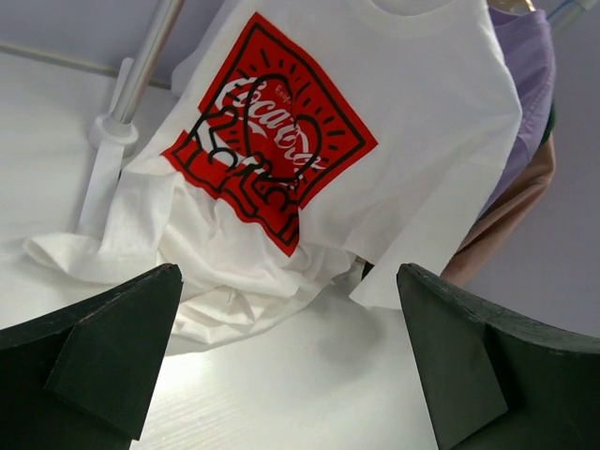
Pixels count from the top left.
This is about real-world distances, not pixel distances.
Going straight from point (x=54, y=364) to point (x=277, y=61) covers 0.483 m.
A straight line from point (x=497, y=311) to point (x=242, y=415) would be 0.355 m long.
Point (x=385, y=426) and point (x=128, y=174) are 0.446 m apart.
The z-distance from the camera to point (x=198, y=399) is 0.365 m.
The range from the camera to point (x=385, y=426) is 0.479 m.
The distance from the camera to point (x=242, y=415) exceeds that to point (x=497, y=311) by 0.289 m.
In this image, the depth of point (x=128, y=174) is roughly 0.403 m.
Relative to the camera, point (x=277, y=61) is deeper than point (x=54, y=364) by 0.411 m.
